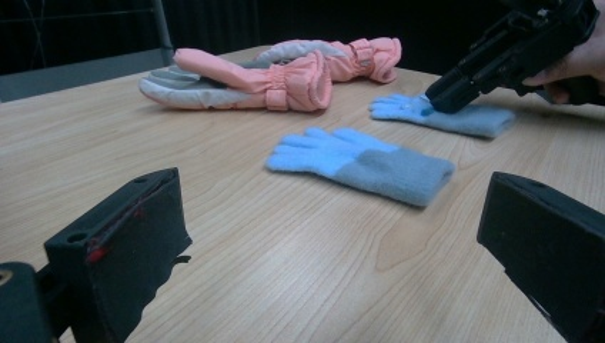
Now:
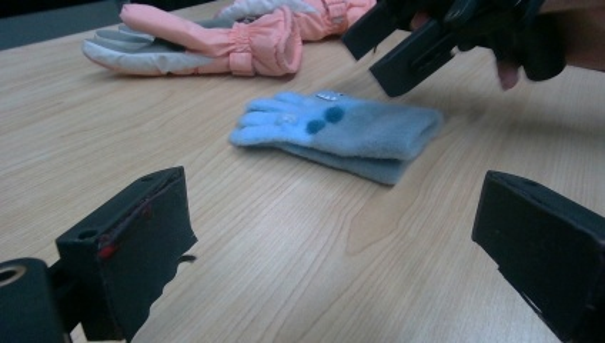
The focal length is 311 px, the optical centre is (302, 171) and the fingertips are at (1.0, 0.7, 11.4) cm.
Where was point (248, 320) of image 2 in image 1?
[283, 325]
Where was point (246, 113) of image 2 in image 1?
[281, 141]
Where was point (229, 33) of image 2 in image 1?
[266, 73]
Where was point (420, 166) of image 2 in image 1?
[449, 192]
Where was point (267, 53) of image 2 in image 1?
[301, 90]
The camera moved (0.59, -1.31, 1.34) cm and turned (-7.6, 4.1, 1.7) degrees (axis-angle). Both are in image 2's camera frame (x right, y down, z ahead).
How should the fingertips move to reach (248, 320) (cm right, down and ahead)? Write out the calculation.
Match in image 1: (283, 325)
Lens distortion: small
With the camera's turn undone = (283, 325) rotated by (7.6, -4.1, -1.7) degrees = (266, 278)
Disparity in y = 278 - 320 = -42 px
Pixels from centre = 278 - 171 = 107 px
Depth = (focal length * move down - pixels from centre * move ahead) / disparity = (311 * (-1.31) - 107 * 1.34) / (-42) = (-407.41 - 143.38) / (-42) = -550.79 / (-42) = 13.1 cm
Right of the camera = (x - centre x) * depth / focal length = (248 - 302) * 13.1 / 311 = -2.3 cm
Down from the camera = (y - centre y) * depth / focal length = (320 - 171) * 13.1 / 311 = 6.3 cm
Offset = (right, down, depth) - fingertips = (-2.3, 6.3, 13.1) - (1.0, 0.7, 11.4) = (-3.3, 5.6, 1.7) cm
If I closed now, would that point be between the fingertips? no
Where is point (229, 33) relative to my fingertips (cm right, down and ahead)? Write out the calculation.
Match in image 1: (266, 73)
Lens distortion: small
With the camera's turn undone = (266, 73) rotated by (7.6, -4.1, -1.7) degrees = (237, 25)
Disparity in x = 237 - 229 = 8 px, too small to triangulate
Estimated depth ~ 30.2 cm
Right of the camera = (x - centre x) * depth / focal length = (229 - 302) * 30.2 / 311 = -7.1 cm
Down from the camera = (y - centre y) * depth / focal length = (33 - 171) * 30.2 / 311 = -13.4 cm
Offset = (right, down, depth) - fingertips = (-7.1, -13.4, 30.2) - (1.0, 0.7, 11.4) = (-8.1, -14.1, 18.8) cm
If I closed now, would that point be between the fingertips? no
